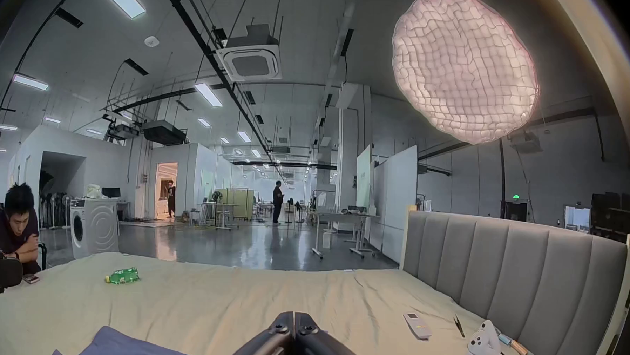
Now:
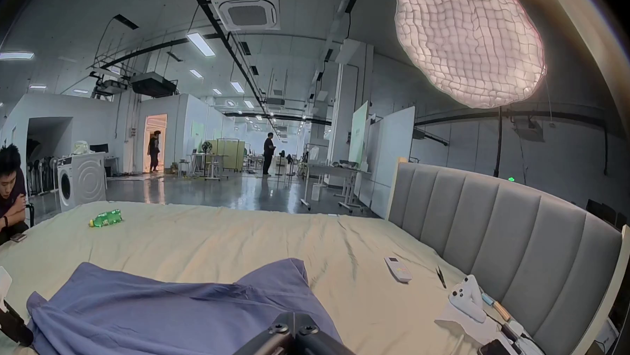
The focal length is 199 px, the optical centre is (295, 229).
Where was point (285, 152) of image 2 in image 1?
[293, 200]
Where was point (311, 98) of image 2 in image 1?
[315, 144]
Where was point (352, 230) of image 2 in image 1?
[369, 286]
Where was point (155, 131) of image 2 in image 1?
[167, 179]
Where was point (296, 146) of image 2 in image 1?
[304, 192]
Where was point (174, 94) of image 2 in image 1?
[183, 143]
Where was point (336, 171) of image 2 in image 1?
[345, 218]
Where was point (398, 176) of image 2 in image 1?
[409, 225]
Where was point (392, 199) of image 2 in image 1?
[405, 248]
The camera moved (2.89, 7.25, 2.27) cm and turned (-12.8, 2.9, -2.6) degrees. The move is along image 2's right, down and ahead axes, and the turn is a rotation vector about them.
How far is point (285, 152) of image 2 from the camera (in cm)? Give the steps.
Match in image 1: (293, 200)
Lens distortion: small
Without the rotation = (293, 200) rotated by (12.8, -2.9, 2.6) degrees = (285, 152)
Disparity in x = 285 - 285 = 0 px, too small to triangulate
Depth by eye ≈ 662.9 cm
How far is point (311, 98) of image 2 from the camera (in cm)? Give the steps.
Match in image 1: (315, 144)
Lens distortion: too large to triangulate
Depth by eye ≈ 644.2 cm
